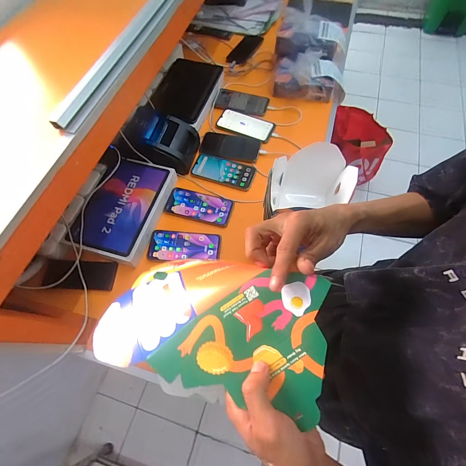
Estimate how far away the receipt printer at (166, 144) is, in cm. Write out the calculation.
Edge pixels: (126, 124), (195, 157)
Physical span across the line of sight ~ 20.1 cm
Span in the image = sqrt((195 - 126)**2 + (157 - 124)**2) = 76 px
Focal length ~ 260 px
Depth = focal length * physical span / span in the image = 260 * 20.1 / 76 = 68.8 cm
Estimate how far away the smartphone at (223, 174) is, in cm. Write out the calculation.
Edge pixels: (194, 163), (252, 180)
Physical span across the line of sight ~ 16.3 cm
Span in the image = sqrt((252 - 194)**2 + (180 - 163)**2) = 60 px
Depth = focal length * physical span / span in the image = 260 * 16.3 / 60 = 70.6 cm
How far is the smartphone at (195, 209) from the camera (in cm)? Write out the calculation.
Edge pixels: (168, 198), (230, 214)
Physical span across the line of sight ~ 16.4 cm
Span in the image = sqrt((230 - 168)**2 + (214 - 198)**2) = 64 px
Depth = focal length * physical span / span in the image = 260 * 16.4 / 64 = 66.6 cm
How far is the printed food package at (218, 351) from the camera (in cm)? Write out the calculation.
Edge pixels: (98, 320), (325, 360)
Physical span across the line of sight ~ 24.0 cm
Span in the image = sqrt((325 - 98)**2 + (360 - 320)**2) = 230 px
Depth = focal length * physical span / span in the image = 260 * 24.0 / 230 = 27.1 cm
